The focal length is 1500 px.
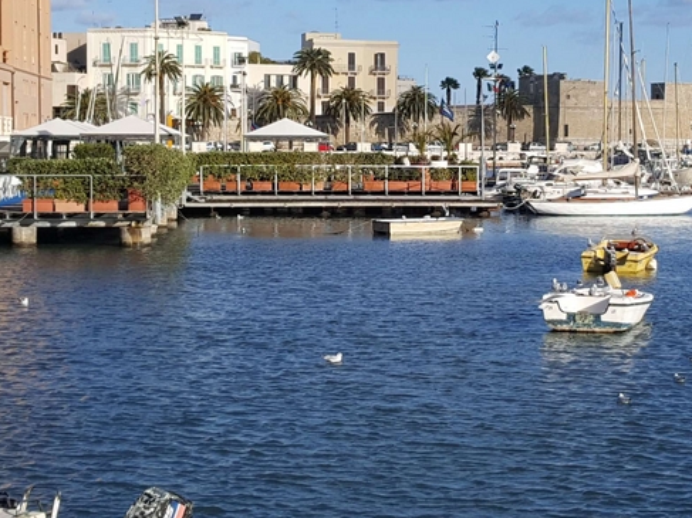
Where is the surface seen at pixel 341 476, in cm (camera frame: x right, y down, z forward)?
(-6, 310, 2182)

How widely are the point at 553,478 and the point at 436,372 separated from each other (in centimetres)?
929

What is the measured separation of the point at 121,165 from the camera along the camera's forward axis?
59.7 meters

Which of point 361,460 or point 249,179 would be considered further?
point 249,179

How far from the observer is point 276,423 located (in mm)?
25388

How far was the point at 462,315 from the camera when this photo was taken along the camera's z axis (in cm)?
4021

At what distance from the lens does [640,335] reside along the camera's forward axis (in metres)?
37.0

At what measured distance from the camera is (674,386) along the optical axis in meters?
29.5

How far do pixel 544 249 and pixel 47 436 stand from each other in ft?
133

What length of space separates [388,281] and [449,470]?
87.5ft

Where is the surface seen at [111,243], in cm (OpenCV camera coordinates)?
(-918, -63, 5897)

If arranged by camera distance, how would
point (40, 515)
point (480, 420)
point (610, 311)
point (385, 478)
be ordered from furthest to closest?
point (610, 311) → point (480, 420) → point (385, 478) → point (40, 515)

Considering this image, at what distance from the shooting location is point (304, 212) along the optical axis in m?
78.8

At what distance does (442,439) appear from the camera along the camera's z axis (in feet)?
80.0

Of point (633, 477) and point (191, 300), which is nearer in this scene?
point (633, 477)

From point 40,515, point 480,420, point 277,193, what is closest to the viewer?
point 40,515

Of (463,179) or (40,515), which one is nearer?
(40,515)

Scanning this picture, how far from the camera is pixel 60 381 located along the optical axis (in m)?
29.1

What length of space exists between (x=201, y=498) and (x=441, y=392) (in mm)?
9086

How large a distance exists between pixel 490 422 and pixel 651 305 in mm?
18521

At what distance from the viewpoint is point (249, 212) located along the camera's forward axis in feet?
253

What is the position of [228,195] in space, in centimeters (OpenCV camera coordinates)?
(-610, -332, 7771)

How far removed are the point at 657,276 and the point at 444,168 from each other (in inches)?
1112
